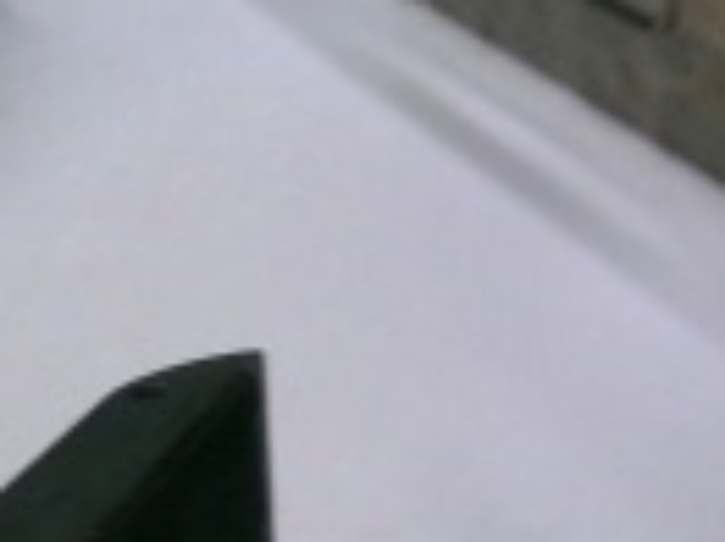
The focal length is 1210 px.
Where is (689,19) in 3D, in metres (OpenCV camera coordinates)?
(0.062, -0.048, 0.224)

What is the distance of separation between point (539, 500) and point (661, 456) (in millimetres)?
22

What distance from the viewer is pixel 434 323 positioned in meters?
0.234

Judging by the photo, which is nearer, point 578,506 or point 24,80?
point 578,506

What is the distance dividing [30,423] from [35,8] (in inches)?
6.49

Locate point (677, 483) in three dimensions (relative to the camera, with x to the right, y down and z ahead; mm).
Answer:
(52, 35, 192)

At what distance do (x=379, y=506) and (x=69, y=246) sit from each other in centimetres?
10.8

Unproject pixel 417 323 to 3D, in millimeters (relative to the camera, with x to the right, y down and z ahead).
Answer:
(11, 10, 235)

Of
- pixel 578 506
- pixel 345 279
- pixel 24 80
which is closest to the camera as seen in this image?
pixel 578 506

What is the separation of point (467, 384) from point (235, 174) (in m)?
0.090

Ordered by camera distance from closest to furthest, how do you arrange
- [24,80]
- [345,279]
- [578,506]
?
1. [578,506]
2. [345,279]
3. [24,80]

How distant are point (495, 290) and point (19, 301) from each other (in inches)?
3.98

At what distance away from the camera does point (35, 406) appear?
243 millimetres

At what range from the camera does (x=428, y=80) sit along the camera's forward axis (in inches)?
11.64

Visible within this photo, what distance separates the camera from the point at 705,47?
22.4 centimetres

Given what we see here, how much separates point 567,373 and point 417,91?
10.2 centimetres

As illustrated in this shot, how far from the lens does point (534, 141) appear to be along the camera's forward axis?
0.269m

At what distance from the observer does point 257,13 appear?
33.7cm

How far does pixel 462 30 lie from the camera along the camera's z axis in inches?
12.17

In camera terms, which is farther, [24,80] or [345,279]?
[24,80]

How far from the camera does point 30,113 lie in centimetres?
32.4

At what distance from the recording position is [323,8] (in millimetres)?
333

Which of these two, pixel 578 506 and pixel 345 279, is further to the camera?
pixel 345 279
